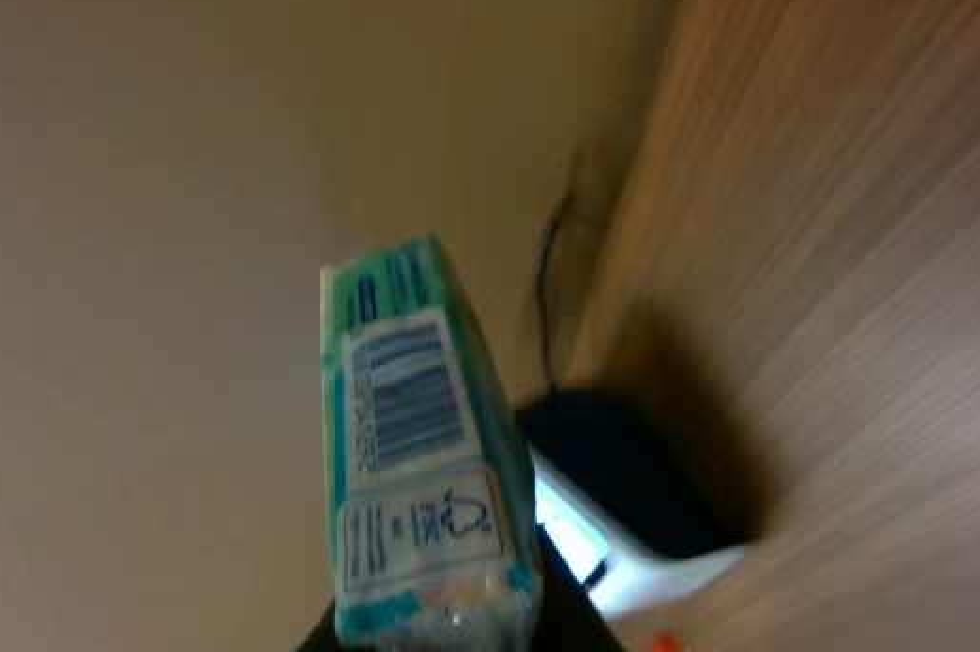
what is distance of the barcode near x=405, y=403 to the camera around 79 millimeters
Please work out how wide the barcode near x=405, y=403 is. around 14 millimeters
